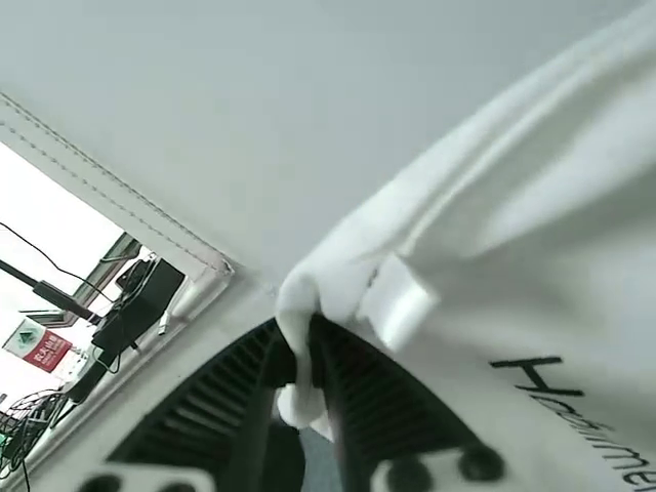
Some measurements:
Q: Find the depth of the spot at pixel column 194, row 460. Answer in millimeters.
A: Roughly 82 millimeters from the viewpoint.
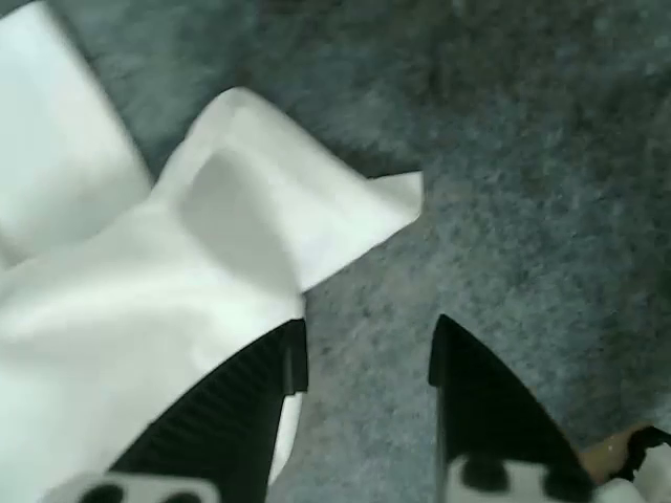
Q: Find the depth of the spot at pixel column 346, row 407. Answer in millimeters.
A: Roughly 214 millimeters from the viewpoint.
